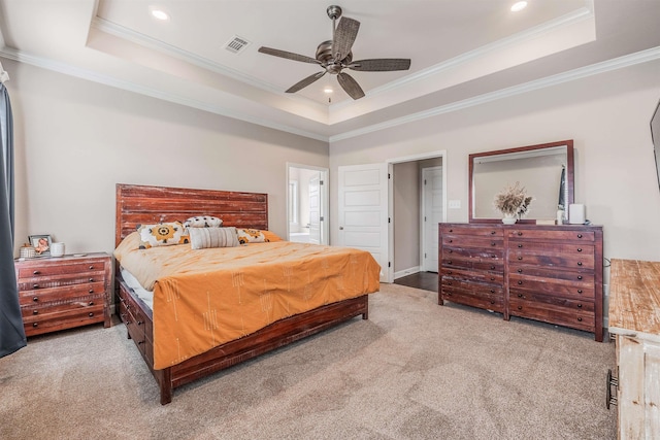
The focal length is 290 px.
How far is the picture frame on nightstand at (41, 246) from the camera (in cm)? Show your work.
Edge pixels: (28, 239), (52, 239)
Physical size: about 24.1 cm
Apparent size = 52 - 28 = 24 px
Depth = focal length * physical size / apparent size = 290 * 24.1 / 24 = 291.2 cm
